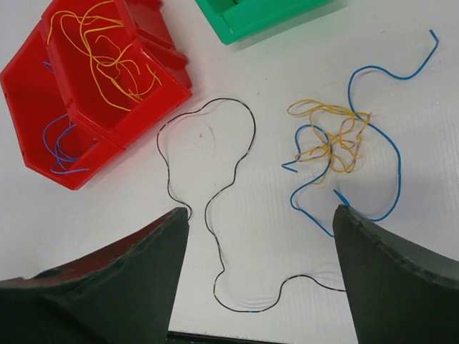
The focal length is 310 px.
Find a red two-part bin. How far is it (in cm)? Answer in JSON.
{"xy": [73, 105], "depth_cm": 34.2}
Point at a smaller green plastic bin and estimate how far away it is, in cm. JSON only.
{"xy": [240, 18], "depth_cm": 28.6}
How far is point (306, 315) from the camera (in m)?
0.30
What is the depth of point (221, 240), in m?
0.35
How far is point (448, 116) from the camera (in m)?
0.25
